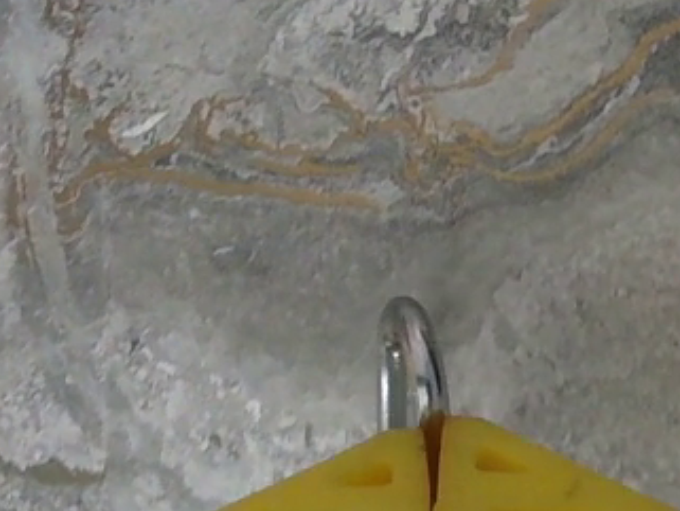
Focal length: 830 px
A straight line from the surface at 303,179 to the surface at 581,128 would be 0.044 metres long.
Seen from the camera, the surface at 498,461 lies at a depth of 0.084 metres.
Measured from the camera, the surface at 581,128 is 0.106 metres away.
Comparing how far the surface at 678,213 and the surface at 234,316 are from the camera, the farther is the surface at 234,316.
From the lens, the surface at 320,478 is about 0.082 metres away.
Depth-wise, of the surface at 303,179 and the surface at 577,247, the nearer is the surface at 577,247.
